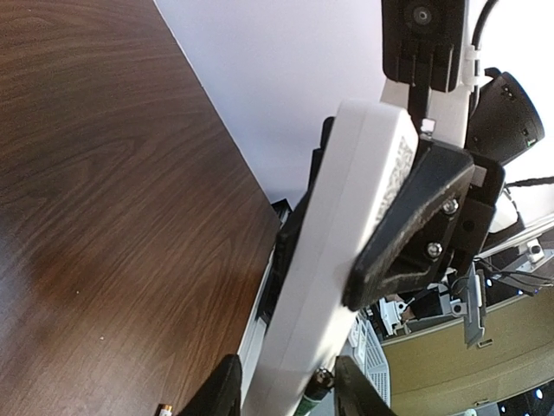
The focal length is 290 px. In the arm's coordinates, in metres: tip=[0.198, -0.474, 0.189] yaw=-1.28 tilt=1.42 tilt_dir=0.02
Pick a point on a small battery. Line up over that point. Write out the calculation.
Small battery: at (322, 381)
Spot straight below the gripper: (287, 368)
Error right in the picture ≈ 0.003 m
Error up in the picture ≈ -0.006 m
Picture right, in the arm's axes = (cos(yaw), sin(yaw)) = (cos(-1.28), sin(-1.28)) = (0.287, -0.958)
Picture up, in the arm's axes = (-sin(yaw), cos(yaw)) = (0.958, 0.287)
Move = error right × picture right + error up × picture up = 0.003 × (0.287, -0.958) + (-0.006) × (0.958, 0.287) = (-0.005, -0.005) m
New position = tip + move = (0.198, -0.474) + (-0.005, -0.005) = (0.193, -0.479) m
Length of the move = √((-0.005)² + (-0.005)²) = 0.007 m
Lined up before the move (within 0.02 m)? 0.007 < 0.02, so yes
